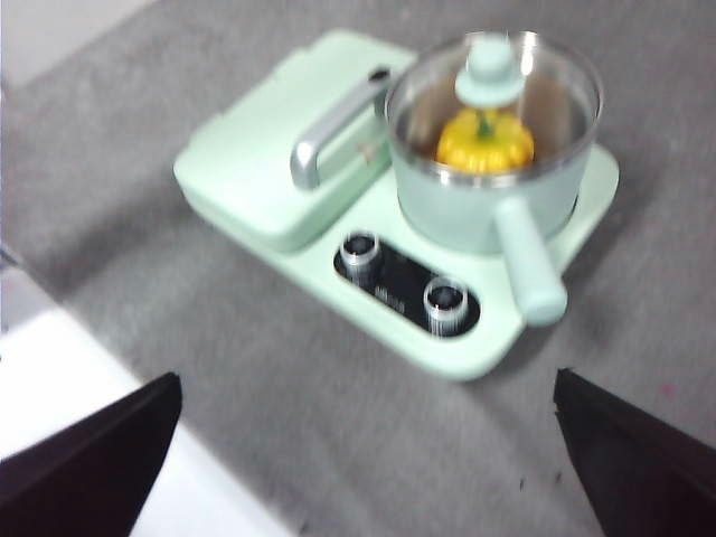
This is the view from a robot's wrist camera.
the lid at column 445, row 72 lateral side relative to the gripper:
right
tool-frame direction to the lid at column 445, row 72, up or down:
up
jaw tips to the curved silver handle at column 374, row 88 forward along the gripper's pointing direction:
0.365 m
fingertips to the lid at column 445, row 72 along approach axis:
0.343 m
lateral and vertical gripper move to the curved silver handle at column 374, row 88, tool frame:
right: 0.006 m; up: 0.058 m
